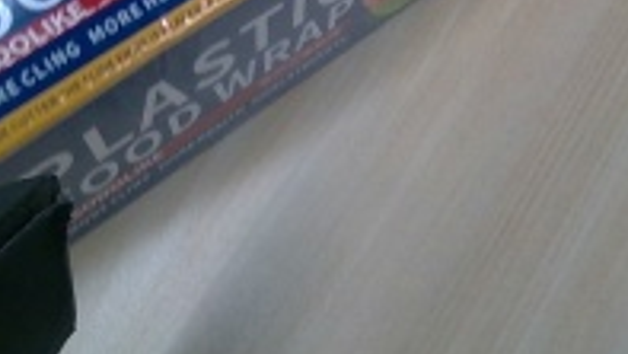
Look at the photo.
**Question:** Camera distance of the surface at 511,27 in m? Reply in plain English.
**Answer:** 0.189 metres or so.

**Question:** From this vantage point, how far off is the surface at 591,323 in m? Reply in plain English.
**Answer:** It's roughly 0.165 metres from the lens.

**Question:** Based on this photo, what's the distance between the surface at 384,87 and the surface at 572,71 in m? Reply in plain English.
**Answer:** ~0.052 metres

